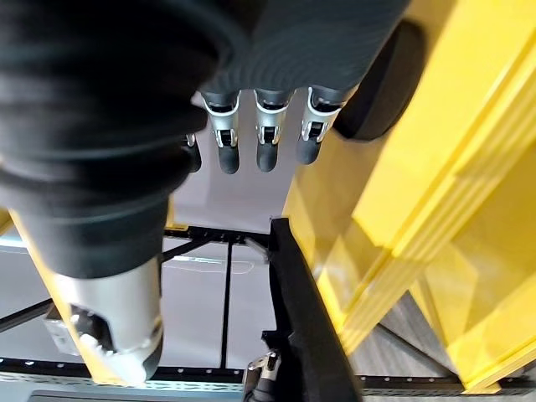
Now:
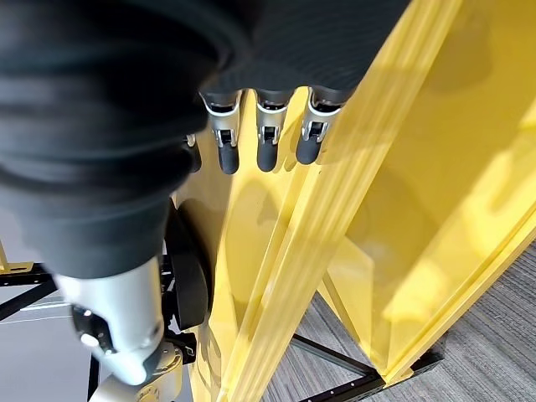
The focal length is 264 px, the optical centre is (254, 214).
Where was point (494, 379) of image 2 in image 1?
out of view
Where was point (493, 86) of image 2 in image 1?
out of view
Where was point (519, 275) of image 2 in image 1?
out of view
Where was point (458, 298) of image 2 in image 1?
out of view
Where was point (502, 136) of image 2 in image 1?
out of view
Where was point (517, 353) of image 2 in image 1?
out of view
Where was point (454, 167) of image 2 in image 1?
out of view
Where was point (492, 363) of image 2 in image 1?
out of view
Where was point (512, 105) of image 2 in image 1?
out of view
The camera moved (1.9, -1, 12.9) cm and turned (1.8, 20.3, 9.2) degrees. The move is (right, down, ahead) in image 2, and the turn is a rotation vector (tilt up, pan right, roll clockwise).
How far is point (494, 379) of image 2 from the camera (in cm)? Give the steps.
Match in image 1: out of view, so can't triangulate
Depth ~ 46.9 cm
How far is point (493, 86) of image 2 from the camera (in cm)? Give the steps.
Match in image 1: out of view, so can't triangulate
Depth ~ 33.1 cm
